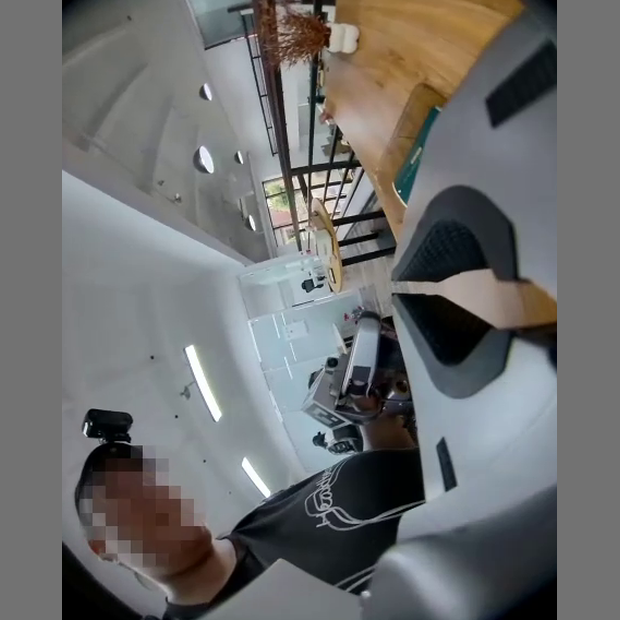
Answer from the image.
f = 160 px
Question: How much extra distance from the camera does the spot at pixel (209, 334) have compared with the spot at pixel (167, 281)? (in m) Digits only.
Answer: 0.80

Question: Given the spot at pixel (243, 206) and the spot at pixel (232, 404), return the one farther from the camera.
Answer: spot at pixel (243, 206)

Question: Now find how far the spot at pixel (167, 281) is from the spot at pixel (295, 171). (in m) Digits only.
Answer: 3.07

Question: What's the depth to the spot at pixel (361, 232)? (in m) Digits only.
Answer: 2.36

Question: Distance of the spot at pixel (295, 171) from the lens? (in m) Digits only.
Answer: 1.13

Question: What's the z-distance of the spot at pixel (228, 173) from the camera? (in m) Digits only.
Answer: 4.69

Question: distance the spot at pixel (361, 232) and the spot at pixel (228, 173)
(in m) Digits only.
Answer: 6.00

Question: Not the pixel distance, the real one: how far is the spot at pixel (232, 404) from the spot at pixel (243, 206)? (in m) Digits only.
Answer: 6.10

